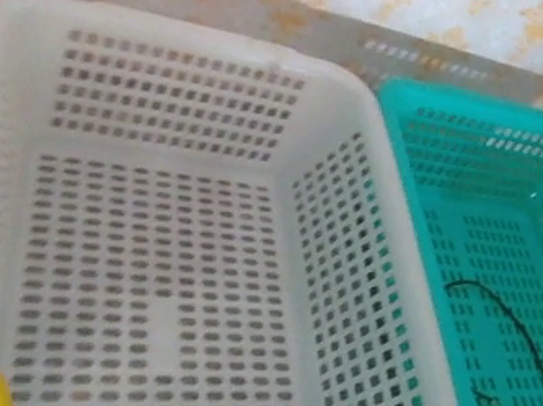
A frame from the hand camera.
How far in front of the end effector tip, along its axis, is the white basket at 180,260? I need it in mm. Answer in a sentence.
Only counting the approach direction, the white basket at 180,260 is forward of the fingertip plane by 293 mm.
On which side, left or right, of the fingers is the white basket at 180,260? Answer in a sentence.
The white basket at 180,260 is positioned to the gripper's left.
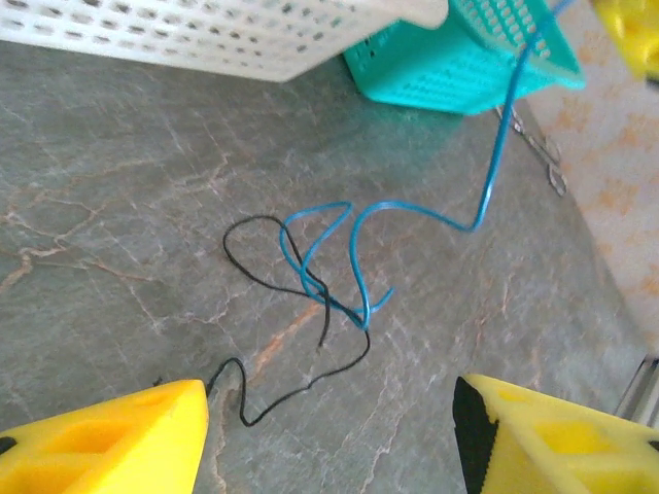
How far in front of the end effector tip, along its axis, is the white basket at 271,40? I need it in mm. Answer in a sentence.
Only counting the approach direction, the white basket at 271,40 is forward of the fingertip plane by 157 mm.
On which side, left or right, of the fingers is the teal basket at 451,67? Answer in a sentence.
The teal basket at 451,67 is positioned to the gripper's right.
